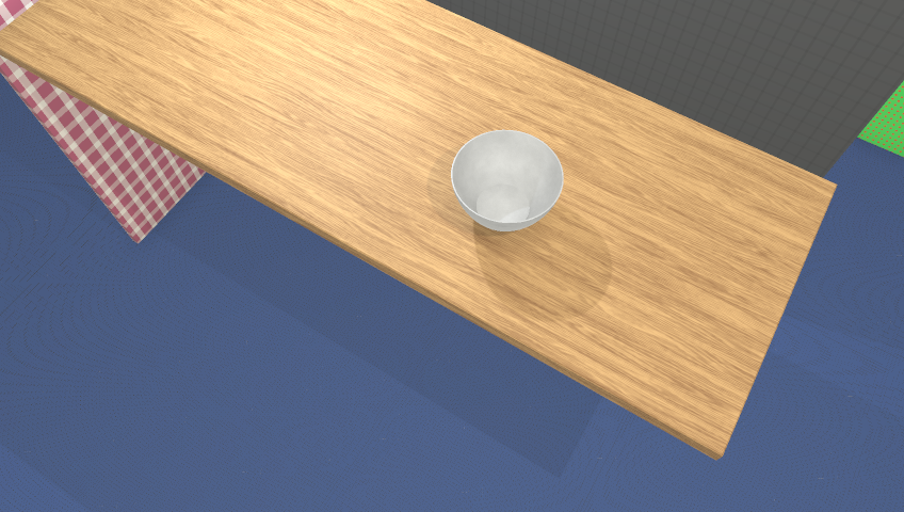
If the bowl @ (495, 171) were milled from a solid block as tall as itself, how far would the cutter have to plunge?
9 centimetres
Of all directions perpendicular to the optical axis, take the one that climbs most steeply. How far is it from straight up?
62 deg
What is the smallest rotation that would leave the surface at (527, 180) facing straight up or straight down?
58 deg
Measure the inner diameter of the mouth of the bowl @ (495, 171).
17 centimetres
